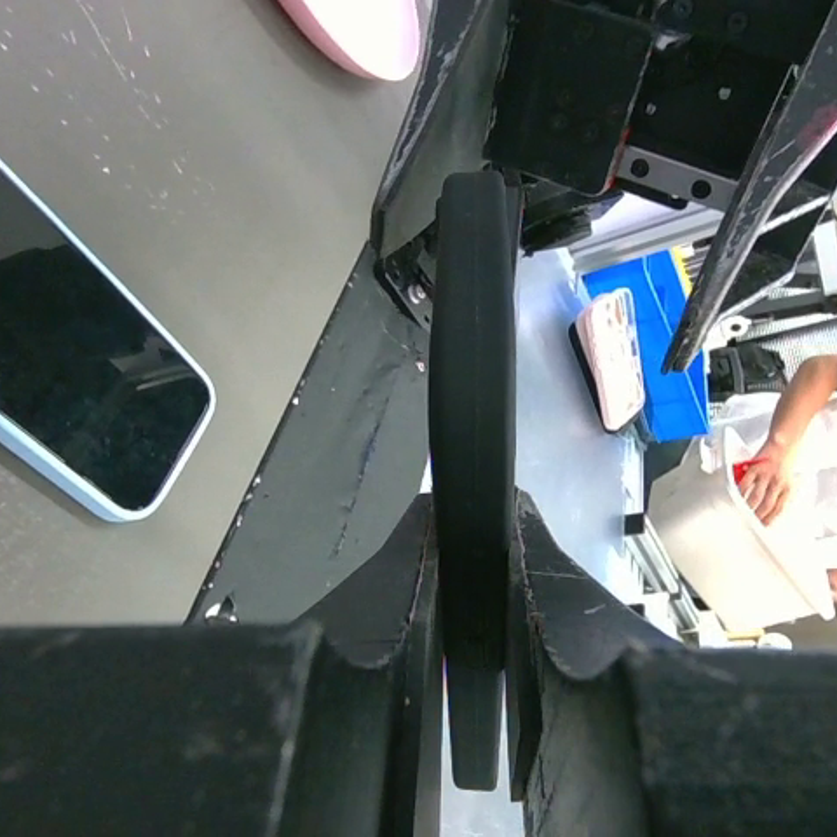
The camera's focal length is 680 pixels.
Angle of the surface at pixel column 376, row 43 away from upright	70 deg
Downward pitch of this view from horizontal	31 deg
